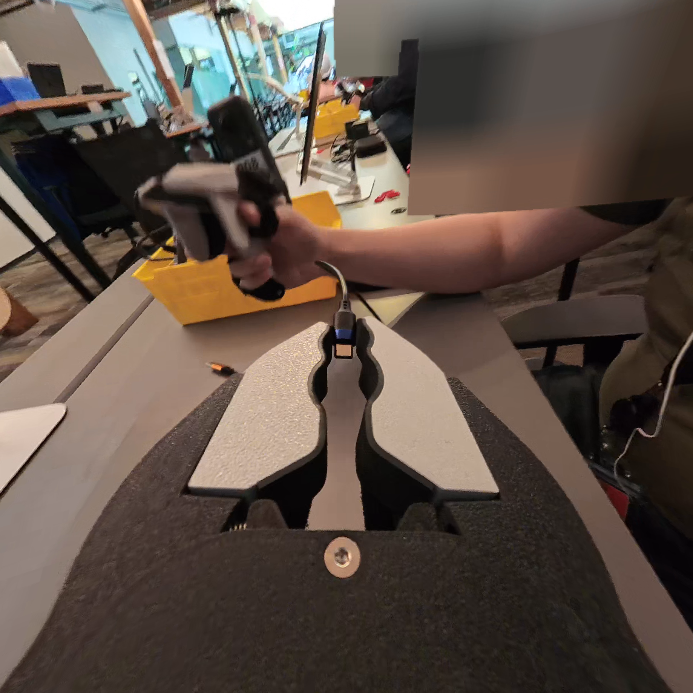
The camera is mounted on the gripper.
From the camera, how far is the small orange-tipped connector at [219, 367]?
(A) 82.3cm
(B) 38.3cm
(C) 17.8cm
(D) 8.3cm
B
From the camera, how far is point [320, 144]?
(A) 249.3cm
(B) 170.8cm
B
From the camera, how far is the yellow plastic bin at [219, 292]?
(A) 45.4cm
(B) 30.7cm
A
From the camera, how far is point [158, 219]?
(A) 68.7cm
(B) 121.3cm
B
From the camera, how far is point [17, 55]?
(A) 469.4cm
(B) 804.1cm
A
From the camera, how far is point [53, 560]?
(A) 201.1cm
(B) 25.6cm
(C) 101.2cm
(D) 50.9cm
B
